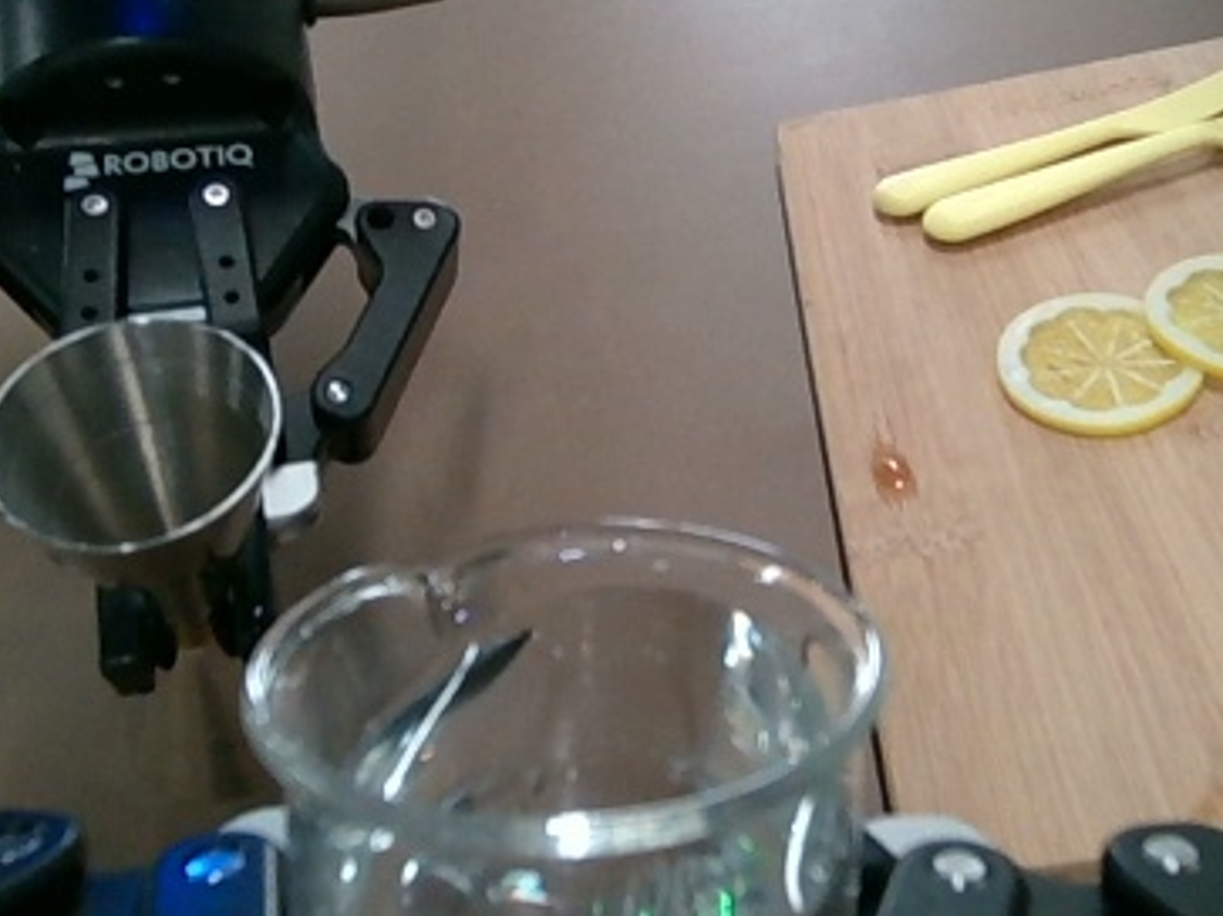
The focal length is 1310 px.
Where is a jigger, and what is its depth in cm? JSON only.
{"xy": [126, 439], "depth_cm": 24.5}
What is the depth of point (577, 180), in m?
0.56
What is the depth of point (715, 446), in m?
0.41
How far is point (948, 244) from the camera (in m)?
0.44
